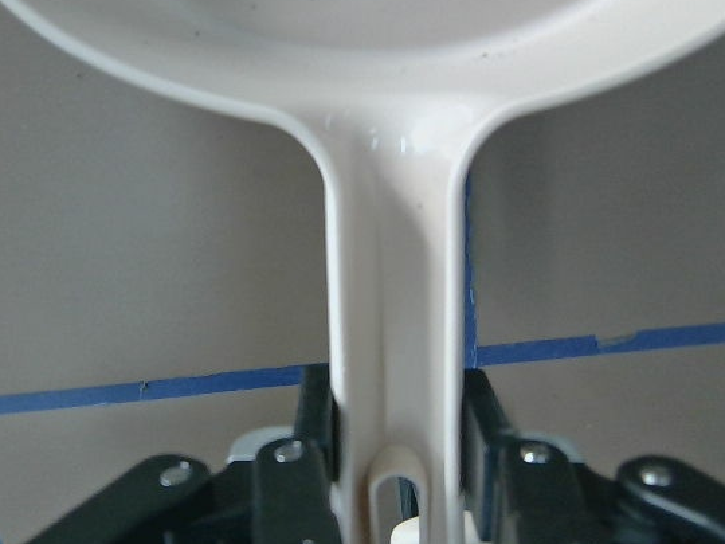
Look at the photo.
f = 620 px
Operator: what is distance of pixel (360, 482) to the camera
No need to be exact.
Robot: It's 0.14 metres away.
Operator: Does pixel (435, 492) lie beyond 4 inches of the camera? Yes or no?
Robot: Yes
